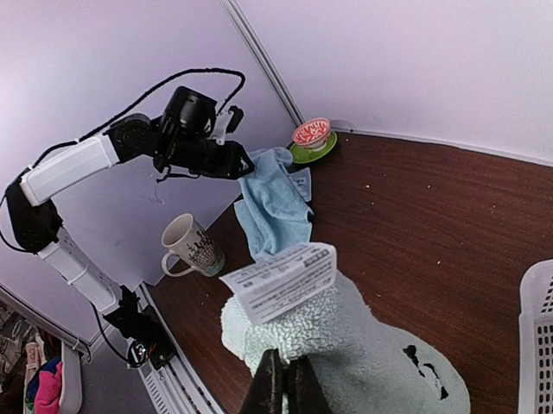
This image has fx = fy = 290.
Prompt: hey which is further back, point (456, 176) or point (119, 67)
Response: point (119, 67)

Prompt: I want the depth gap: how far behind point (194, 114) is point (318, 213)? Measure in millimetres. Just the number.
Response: 231

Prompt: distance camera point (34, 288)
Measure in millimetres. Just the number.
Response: 564

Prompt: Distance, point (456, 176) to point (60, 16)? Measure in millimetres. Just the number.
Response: 970

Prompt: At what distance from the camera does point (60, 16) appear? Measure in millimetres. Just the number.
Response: 457

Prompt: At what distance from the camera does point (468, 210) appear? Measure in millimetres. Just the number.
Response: 455

